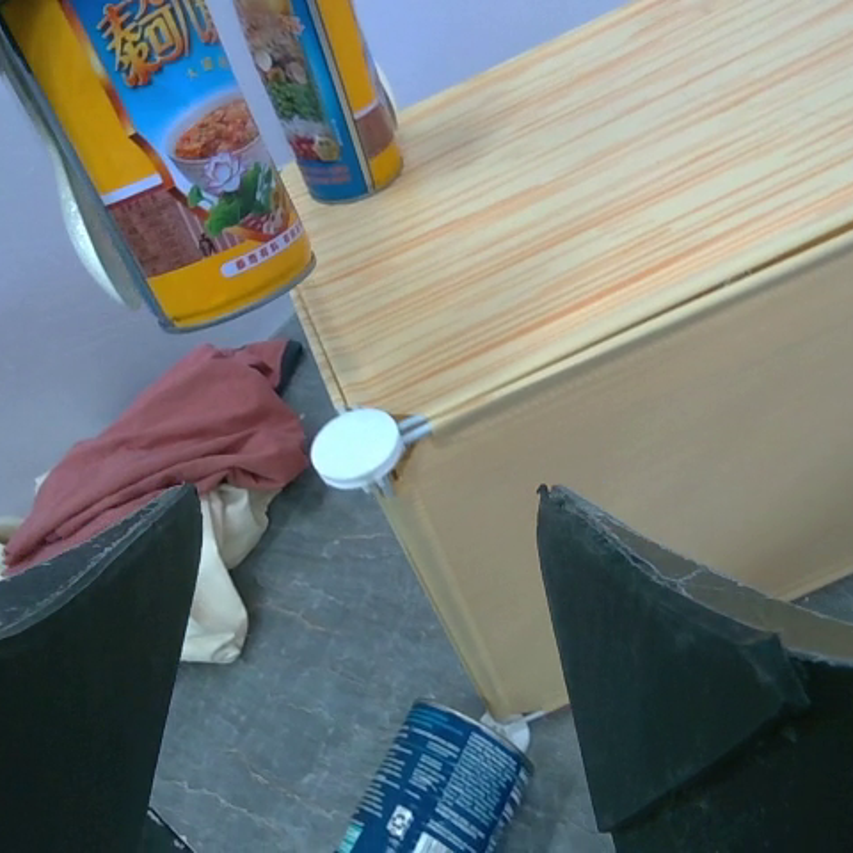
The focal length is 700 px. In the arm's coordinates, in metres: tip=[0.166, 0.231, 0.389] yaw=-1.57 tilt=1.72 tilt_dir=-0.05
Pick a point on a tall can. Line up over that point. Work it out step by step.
Tall can: pixel (132, 75)
Spot straight below the gripper: (455, 686)
Gap right in the picture ≈ -0.047 m
Gap up in the picture ≈ 0.116 m
Picture right, in the arm's axes = (cos(yaw), sin(yaw)) = (cos(-1.57), sin(-1.57)) = (0.001, -1.000)
Picture up, in the arm's axes = (-sin(yaw), cos(yaw)) = (1.000, 0.001)
Move = gap right × picture right + gap up × picture up = -0.047 × (0.001, -1.000) + 0.116 × (1.000, 0.001) = (0.116, 0.047) m
New position = tip + move = (0.166, 0.231) + (0.116, 0.047) = (0.282, 0.278) m
Length of the move = √(0.116² + 0.047²) = 0.125 m
Already lined up (within 0.02 m)? 0.125 ≥ 0.02, so no
